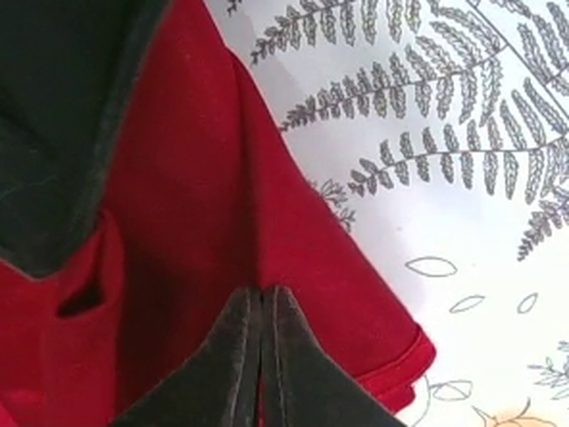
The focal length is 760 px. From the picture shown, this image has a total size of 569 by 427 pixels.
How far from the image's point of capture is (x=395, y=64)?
175 millimetres

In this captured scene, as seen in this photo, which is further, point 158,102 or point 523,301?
point 523,301

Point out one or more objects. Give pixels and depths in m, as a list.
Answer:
- napkin [202, 202]: 0.173 m

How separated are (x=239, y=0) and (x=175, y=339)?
8.1 centimetres

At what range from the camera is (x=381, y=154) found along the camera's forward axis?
18.1 centimetres

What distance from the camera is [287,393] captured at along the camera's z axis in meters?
0.091

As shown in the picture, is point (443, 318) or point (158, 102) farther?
point (443, 318)

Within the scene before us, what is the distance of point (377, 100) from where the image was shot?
0.177 metres

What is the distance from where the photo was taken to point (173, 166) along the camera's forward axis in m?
0.170

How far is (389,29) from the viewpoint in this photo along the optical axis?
6.82 inches

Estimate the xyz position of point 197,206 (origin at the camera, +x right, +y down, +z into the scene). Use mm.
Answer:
(-20, -2, 173)

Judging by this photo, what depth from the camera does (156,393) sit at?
3.59 inches

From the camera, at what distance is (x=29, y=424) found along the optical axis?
0.615 feet

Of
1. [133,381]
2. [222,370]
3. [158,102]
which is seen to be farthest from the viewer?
[133,381]

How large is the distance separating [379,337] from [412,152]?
0.046 m

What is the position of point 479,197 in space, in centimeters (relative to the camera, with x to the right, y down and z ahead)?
(4.7, -0.4, 18.3)

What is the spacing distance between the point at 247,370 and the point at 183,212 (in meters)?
0.077
